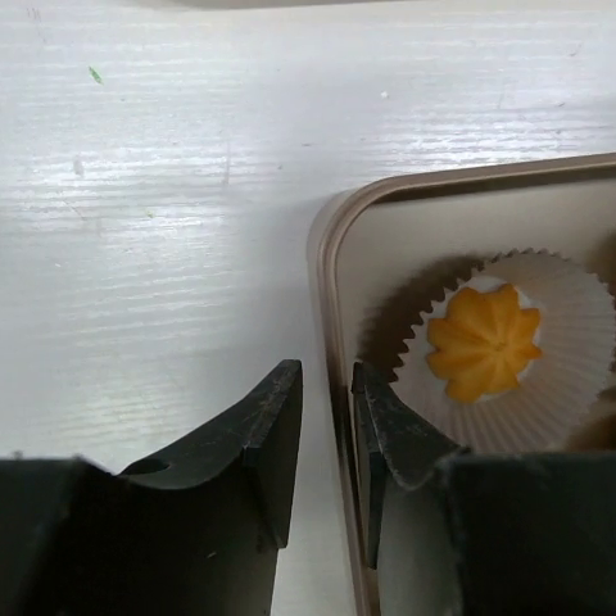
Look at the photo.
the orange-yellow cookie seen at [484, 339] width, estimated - 36 mm
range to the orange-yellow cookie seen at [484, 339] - 172 mm
